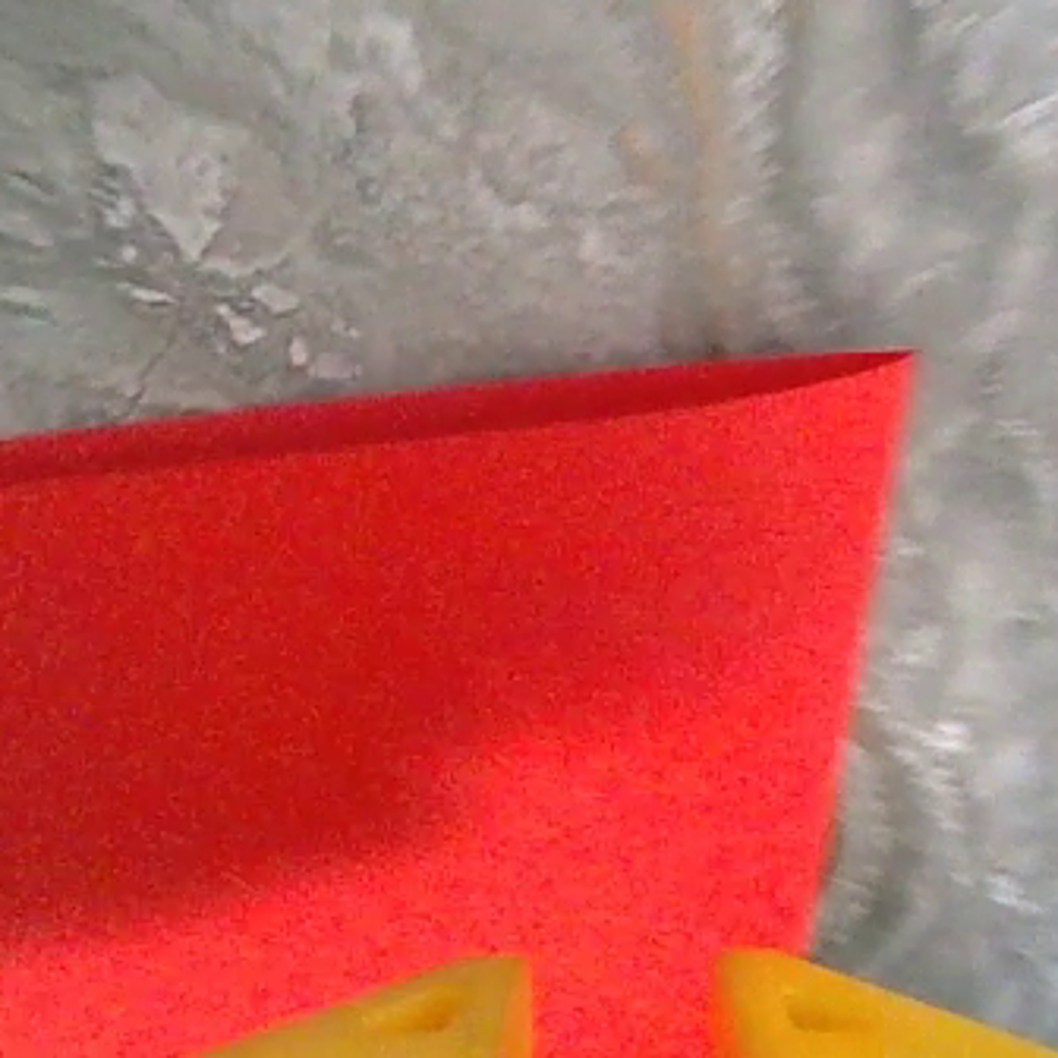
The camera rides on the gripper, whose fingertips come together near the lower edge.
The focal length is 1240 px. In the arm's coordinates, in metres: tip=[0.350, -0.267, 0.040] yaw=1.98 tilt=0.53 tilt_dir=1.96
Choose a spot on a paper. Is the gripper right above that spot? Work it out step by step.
Paper: at (206, 681)
Spot straight below the gripper: (496, 864)
Error right in the image ≈ -0.022 m
Error up in the image ≈ 0.026 m
Image right, in the arm's axes = (cos(yaw), sin(yaw)) = (cos(1.98), sin(1.98)) = (-0.398, 0.917)
Image up, in the arm's axes = (-sin(yaw), cos(yaw)) = (-0.917, -0.398)
Move = error right × image right + error up × image up = -0.022 × (-0.398, 0.917) + 0.026 × (-0.917, -0.398) = (-0.015, -0.031) m
Goal = tip + move = (0.350, -0.267) + (-0.015, -0.031) = (0.335, -0.298) m
Length of the move = √((-0.015)² + (-0.031)²) = 0.034 m
Lined up (within 0.02 m)? 0.034 ≥ 0.02, so no
